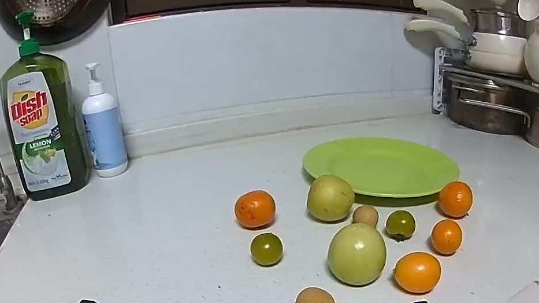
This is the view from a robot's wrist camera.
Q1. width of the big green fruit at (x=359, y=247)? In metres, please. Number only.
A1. 0.047

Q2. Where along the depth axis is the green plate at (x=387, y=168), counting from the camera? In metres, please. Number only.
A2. 0.482

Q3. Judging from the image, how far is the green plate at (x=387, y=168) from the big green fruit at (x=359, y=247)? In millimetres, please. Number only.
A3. 258

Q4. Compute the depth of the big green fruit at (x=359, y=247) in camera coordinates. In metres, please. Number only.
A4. 0.265

